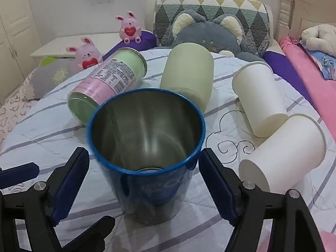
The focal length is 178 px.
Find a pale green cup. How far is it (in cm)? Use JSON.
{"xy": [188, 74], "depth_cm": 21.1}
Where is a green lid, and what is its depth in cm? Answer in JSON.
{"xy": [85, 108], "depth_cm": 20.8}
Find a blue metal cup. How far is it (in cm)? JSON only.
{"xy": [146, 152], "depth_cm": 14.1}
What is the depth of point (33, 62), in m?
1.631
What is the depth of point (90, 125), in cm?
9.6
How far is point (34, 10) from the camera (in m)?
1.403
